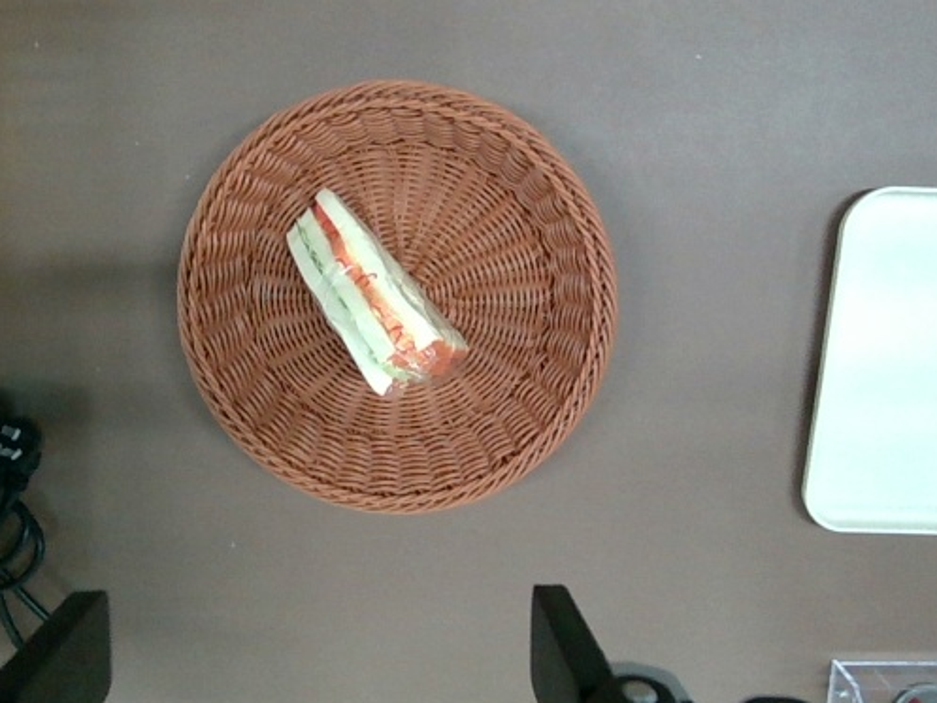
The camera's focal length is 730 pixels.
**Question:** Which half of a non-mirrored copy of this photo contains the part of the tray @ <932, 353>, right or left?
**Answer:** right

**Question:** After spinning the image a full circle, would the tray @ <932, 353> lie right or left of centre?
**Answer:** right

